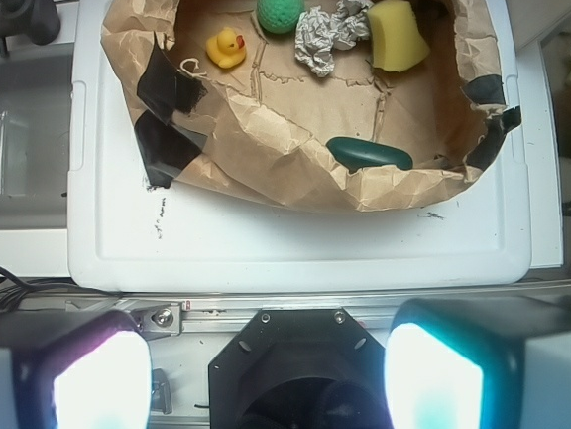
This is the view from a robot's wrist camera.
In this picture, how far from the camera is the pickle at pixel (x=370, y=154)?
10.4 inches

In this picture, how far from the camera is the duck at pixel (x=225, y=47)?
10.3 inches

In this picture, how far from the camera is the surface at (x=61, y=232)?
10.7 inches

